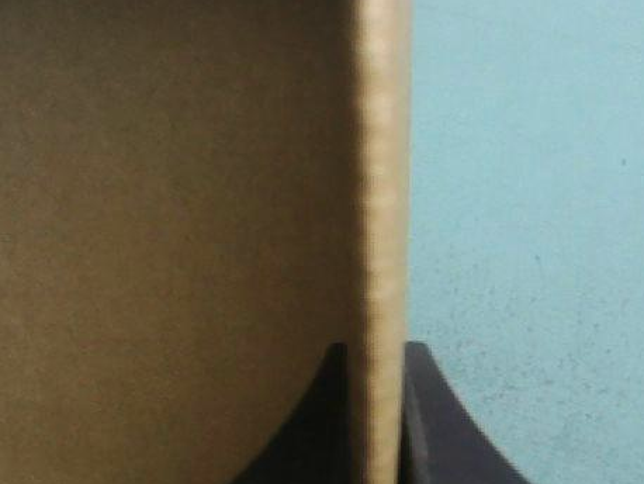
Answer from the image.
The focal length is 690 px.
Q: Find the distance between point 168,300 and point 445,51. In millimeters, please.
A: 335 millimeters
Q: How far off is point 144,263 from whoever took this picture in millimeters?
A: 174 millimeters
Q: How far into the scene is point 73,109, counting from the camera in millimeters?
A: 165 millimeters
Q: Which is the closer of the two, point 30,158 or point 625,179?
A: point 30,158
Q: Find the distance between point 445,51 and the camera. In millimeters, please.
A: 455 millimeters
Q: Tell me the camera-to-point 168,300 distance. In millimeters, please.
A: 176 millimeters
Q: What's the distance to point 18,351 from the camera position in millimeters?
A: 185 millimeters
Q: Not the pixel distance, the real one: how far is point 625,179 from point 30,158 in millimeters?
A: 360 millimeters
